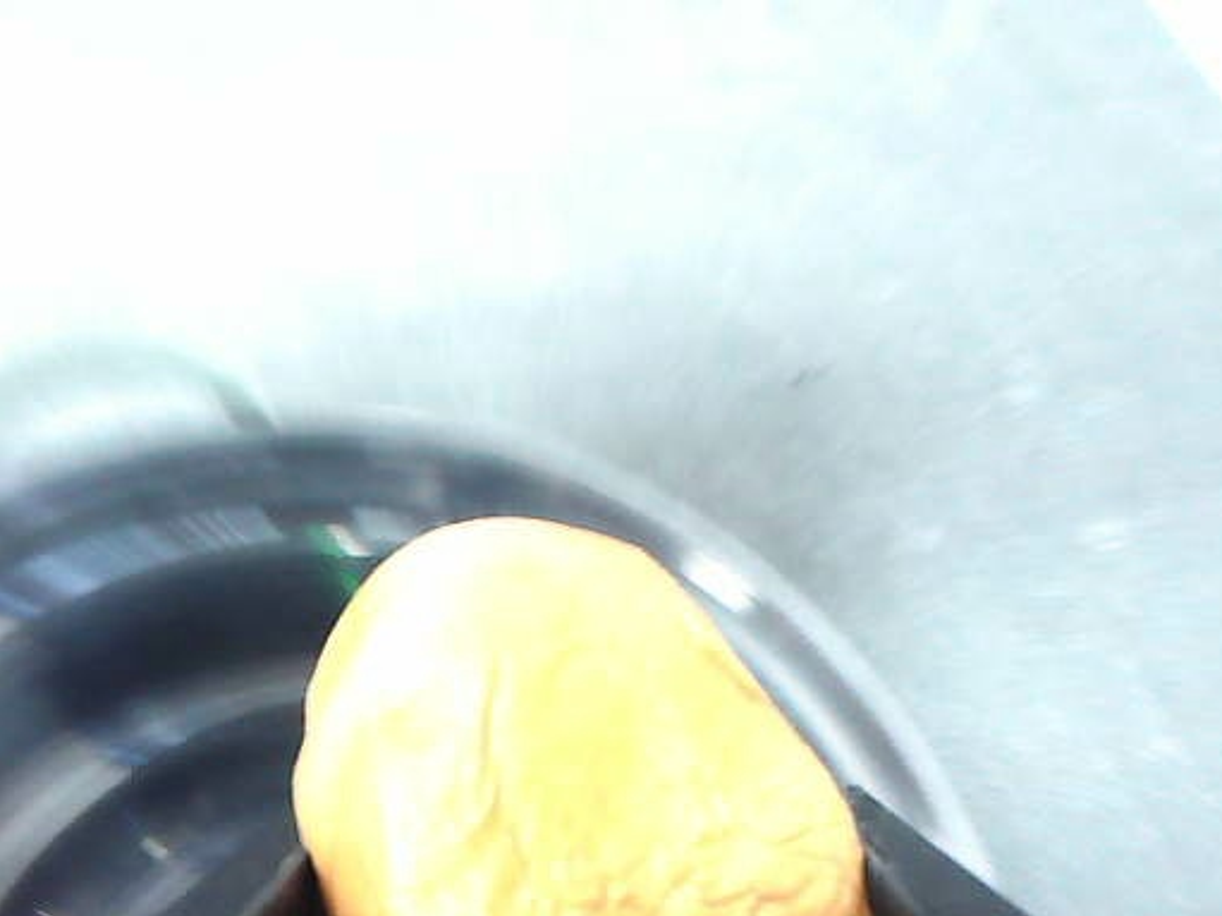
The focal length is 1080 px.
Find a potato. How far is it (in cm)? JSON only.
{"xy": [587, 859], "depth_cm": 9.8}
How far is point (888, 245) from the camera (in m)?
0.451
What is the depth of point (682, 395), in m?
0.401
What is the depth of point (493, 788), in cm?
9.8
